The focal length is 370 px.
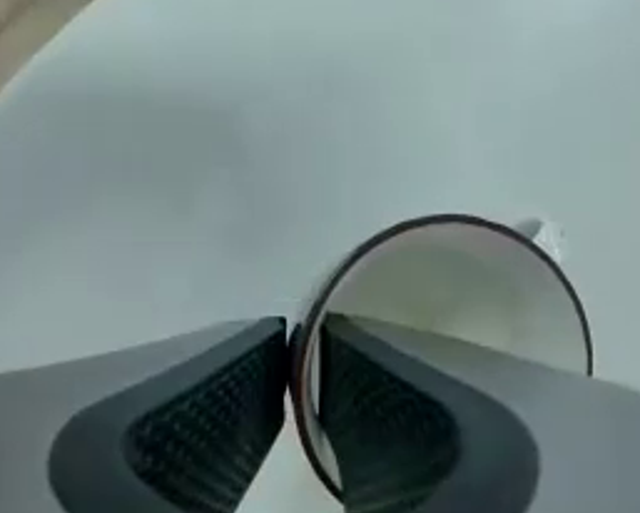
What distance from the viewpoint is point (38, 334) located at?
0.521 ft

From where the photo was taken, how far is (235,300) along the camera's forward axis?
17.3cm

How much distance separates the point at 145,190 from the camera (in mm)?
170

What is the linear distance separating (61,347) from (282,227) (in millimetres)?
119

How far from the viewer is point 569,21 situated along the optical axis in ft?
0.719

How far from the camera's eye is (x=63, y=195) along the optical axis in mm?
164

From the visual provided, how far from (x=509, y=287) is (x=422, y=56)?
0.154 metres

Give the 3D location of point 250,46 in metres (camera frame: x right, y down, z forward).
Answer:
(-0.039, -0.114, 0.182)

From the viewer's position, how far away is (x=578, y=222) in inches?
8.03

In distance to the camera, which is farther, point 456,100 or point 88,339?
point 456,100

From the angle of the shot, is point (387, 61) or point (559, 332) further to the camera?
point (387, 61)

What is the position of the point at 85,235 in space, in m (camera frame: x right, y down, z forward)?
(-0.111, -0.005, 0.165)

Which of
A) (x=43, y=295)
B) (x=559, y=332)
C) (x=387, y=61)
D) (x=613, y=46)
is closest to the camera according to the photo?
(x=559, y=332)

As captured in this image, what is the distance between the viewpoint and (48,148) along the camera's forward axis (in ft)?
0.534

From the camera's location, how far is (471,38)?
203 mm

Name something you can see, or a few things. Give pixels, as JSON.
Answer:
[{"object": "cup", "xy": [474, 300]}]

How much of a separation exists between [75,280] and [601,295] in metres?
0.282

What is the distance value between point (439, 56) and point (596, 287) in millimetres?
169
